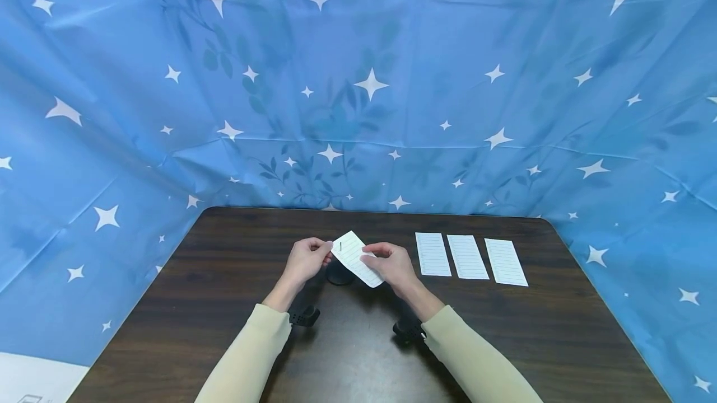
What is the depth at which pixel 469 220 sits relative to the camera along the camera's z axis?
76.3 cm

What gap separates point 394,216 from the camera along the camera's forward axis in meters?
0.79

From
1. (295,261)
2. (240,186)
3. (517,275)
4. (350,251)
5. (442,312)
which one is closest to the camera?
(442,312)

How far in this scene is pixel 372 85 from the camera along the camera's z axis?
1.649ft

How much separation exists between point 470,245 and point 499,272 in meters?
0.09

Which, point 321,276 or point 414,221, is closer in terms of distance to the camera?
point 321,276

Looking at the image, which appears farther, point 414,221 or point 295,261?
point 414,221

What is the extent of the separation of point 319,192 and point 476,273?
46.8 centimetres

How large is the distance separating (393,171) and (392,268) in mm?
277

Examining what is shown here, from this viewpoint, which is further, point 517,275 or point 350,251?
point 517,275

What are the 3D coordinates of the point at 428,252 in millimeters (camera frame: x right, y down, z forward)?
(187, 143, 662)

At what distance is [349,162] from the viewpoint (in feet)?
2.18

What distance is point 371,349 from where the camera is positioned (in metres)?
0.49

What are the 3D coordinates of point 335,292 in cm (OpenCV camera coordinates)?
(-4.2, 22.6, 59.0)

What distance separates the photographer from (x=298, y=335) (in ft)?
1.68

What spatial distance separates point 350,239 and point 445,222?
1.083 ft

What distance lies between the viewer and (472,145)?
1.918ft

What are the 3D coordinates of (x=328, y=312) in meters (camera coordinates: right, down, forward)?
(-0.053, 0.258, 0.551)

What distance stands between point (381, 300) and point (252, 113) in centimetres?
53.5

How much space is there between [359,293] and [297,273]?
0.19m

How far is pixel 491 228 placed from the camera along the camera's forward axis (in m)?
0.73

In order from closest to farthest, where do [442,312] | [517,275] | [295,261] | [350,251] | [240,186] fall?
[442,312] < [295,261] < [350,251] < [517,275] < [240,186]

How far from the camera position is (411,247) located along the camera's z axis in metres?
0.68
